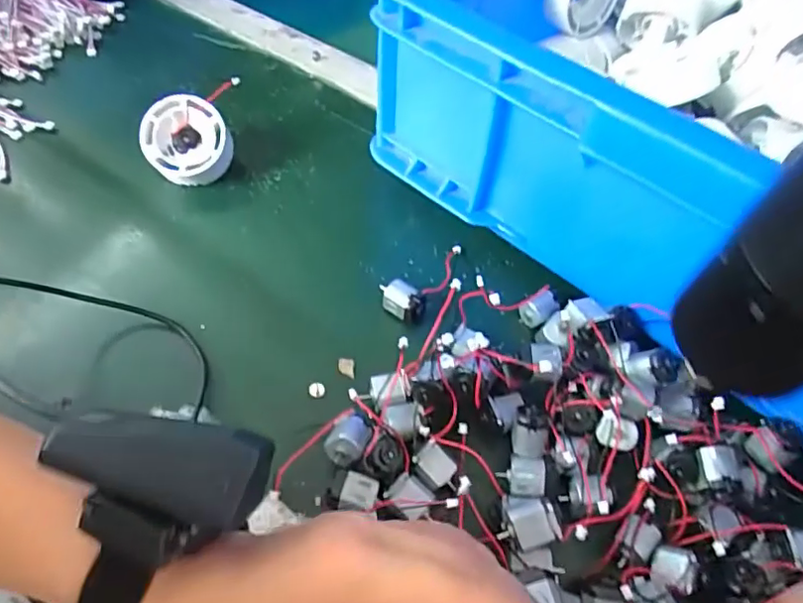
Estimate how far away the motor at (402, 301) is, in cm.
33.9
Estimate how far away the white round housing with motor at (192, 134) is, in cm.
38.9
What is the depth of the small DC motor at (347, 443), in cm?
28.0
